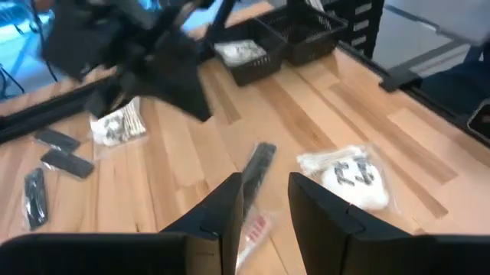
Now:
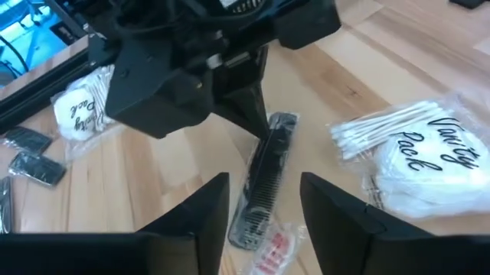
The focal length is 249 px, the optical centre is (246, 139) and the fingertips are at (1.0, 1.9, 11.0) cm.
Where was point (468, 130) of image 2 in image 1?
[373, 165]
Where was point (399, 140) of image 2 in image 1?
[335, 167]
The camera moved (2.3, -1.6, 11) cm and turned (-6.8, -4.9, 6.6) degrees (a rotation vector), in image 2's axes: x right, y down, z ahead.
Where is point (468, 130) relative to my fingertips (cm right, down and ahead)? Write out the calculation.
Same point in image 1: (373, 165)
Lens distortion: small
With the camera's turn undone = (373, 165) rotated by (6.8, 4.9, -6.6) degrees = (401, 119)
Parallax in x = 401 - 468 = -67 px
Pixels from centre = 401 - 246 = 155 px
Depth = (focal length * move right - pixels from centre * move ahead) / parallax = (249 * 2.3 - 155 * 11) / (-67) = (572.7 - 1705) / (-67) = -1132.3 / (-67) = 16.9 cm
Right of the camera ~ 15.3 cm
Down from the camera ~ -0.7 cm
From the fingertips = (right, down, depth) - fingertips = (15.3, -0.7, 16.9) - (1.0, 1.9, 11.0) = (14.3, -2.6, 5.9) cm
If I closed now, would that point be between the fingertips? no
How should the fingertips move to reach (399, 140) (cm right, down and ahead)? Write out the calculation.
Same point in image 1: (335, 167)
Lens distortion: small
With the camera's turn undone = (335, 167) rotated by (6.8, 4.9, -6.6) degrees = (360, 126)
Parallax in x = 360 - 399 = -39 px
Pixels from centre = 360 - 246 = 114 px
Depth = (focal length * move right - pixels from centre * move ahead) / parallax = (249 * 2.3 - 114 * 11) / (-39) = (572.7 - 1254) / (-39) = -681.3 / (-39) = 17.5 cm
Right of the camera = (x - centre x) * depth / focal length = (399 - 246) * 17.5 / 249 = 10.8 cm
Down from the camera = (y - centre y) * depth / focal length = (140 - 139) * 17.5 / 249 = 0.1 cm
From the fingertips = (right, down, depth) - fingertips = (10.8, 0.1, 17.5) - (1.0, 1.9, 11.0) = (9.8, -1.8, 6.5) cm
If I closed now, would that point be between the fingertips? no
